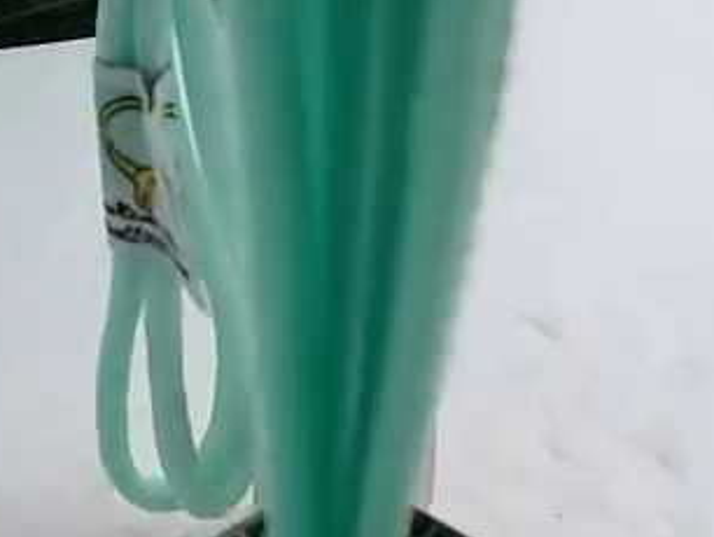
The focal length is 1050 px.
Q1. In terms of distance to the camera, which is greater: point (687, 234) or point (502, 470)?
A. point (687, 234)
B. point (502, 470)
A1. A

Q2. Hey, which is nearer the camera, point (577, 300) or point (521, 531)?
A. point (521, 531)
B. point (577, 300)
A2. A

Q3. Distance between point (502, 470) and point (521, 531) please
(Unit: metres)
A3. 0.020 m

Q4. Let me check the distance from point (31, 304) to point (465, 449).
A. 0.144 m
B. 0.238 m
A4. A

